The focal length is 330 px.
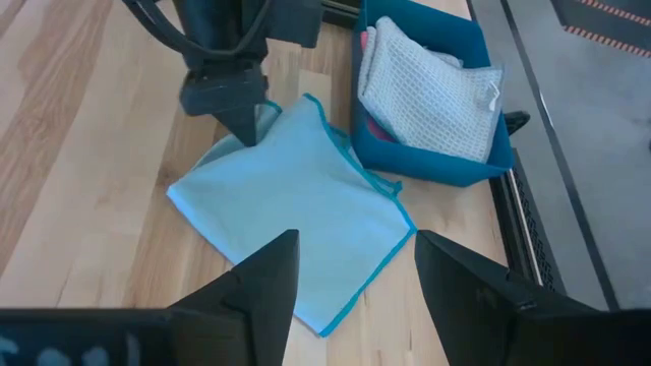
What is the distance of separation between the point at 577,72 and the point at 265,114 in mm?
2820

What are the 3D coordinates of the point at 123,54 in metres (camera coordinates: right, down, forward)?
(-0.229, -0.147, 0.367)

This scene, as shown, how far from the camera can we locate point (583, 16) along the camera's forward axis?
2.79 meters

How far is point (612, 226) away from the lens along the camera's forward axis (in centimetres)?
174.5

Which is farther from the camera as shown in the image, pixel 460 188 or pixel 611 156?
pixel 611 156

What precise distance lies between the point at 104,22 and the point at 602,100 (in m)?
2.94

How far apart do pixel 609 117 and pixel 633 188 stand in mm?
563

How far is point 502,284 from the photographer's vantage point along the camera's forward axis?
2.67 inches

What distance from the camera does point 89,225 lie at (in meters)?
0.28

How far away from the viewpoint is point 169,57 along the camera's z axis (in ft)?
1.26

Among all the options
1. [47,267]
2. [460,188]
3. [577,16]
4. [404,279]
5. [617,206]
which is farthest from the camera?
[577,16]

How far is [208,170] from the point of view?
0.34 meters

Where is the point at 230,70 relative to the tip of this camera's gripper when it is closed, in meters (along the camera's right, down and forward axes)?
(-0.075, -0.094, 0.109)

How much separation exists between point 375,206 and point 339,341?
146 mm

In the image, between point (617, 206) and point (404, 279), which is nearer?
point (404, 279)

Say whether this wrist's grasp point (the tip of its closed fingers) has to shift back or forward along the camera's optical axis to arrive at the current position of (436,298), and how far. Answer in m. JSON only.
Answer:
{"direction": "back", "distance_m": 0.020}

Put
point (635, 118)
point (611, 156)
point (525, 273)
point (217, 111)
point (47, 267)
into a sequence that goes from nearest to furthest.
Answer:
1. point (217, 111)
2. point (47, 267)
3. point (525, 273)
4. point (611, 156)
5. point (635, 118)

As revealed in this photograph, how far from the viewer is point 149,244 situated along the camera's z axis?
291mm

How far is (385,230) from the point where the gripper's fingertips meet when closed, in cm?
26.4

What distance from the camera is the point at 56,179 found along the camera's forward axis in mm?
292

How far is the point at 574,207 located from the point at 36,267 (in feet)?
6.93

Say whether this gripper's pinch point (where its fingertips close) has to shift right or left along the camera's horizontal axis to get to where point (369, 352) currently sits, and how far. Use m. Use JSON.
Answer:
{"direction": "right", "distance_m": 0.029}

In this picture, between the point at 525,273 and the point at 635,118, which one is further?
the point at 635,118

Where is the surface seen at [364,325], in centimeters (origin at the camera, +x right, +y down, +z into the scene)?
(3.6, 13.5, 31.5)

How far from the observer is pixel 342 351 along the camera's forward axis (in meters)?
0.30

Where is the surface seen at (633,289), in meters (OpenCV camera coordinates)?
(1.482, 0.505, 1.586)

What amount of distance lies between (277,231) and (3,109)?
0.911 feet
